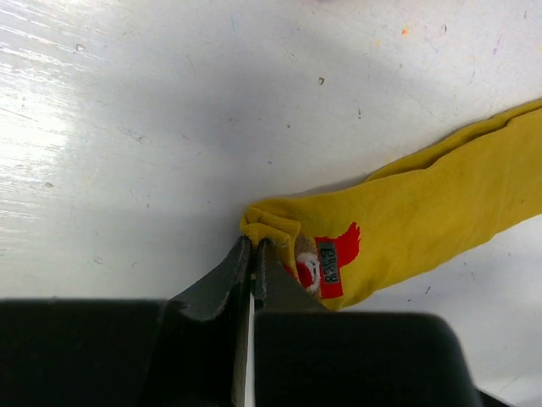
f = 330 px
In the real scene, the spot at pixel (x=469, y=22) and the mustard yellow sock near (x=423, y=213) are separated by 9 cm, point to point.
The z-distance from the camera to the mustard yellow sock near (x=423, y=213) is 18 cm.
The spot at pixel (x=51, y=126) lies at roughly 11 cm from the camera.
